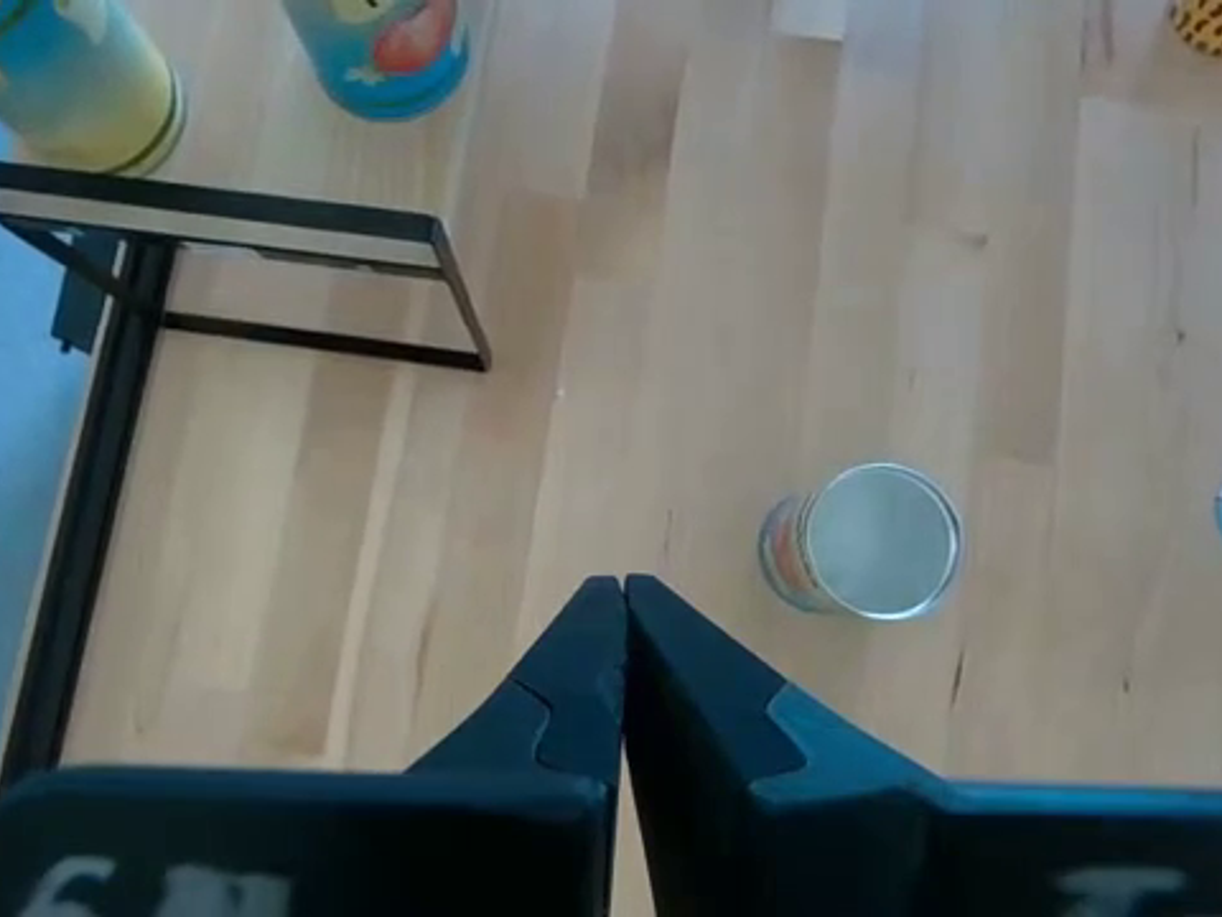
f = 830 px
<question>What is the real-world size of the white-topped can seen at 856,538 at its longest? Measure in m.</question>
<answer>0.100m</answer>
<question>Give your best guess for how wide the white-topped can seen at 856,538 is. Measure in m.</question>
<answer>0.065m</answer>
